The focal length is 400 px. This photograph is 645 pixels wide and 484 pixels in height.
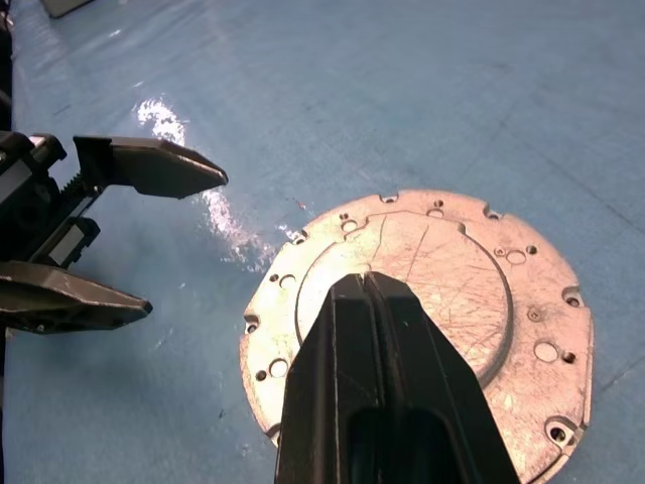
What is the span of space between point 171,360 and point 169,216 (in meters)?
0.093

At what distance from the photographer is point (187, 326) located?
18.1 cm

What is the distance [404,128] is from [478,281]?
0.462 feet

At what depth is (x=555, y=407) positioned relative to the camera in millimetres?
98

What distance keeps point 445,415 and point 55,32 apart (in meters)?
0.680

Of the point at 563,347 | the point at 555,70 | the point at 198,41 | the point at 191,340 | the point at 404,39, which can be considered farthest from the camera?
the point at 198,41

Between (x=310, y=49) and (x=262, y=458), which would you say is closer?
(x=262, y=458)

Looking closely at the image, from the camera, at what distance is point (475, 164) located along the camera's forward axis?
8.05 inches

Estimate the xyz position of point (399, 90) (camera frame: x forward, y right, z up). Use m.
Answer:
(0.255, 0.053, 0.099)

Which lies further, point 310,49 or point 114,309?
point 310,49

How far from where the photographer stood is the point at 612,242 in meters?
0.161

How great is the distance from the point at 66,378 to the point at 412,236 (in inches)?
6.64

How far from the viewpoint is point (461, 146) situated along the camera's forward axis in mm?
214

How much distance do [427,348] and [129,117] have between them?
327mm

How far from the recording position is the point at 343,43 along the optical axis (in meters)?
0.308

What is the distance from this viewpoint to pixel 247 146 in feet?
0.845

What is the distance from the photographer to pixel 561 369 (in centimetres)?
10.2

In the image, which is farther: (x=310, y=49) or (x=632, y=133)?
(x=310, y=49)

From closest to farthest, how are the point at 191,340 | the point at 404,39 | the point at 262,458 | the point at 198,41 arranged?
1. the point at 262,458
2. the point at 191,340
3. the point at 404,39
4. the point at 198,41

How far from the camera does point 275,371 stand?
0.378 feet

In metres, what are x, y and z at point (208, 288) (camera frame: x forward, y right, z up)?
(0.192, -0.053, -0.022)

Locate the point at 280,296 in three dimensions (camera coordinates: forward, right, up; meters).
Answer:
(0.130, -0.012, -0.018)

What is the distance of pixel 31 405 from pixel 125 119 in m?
0.226
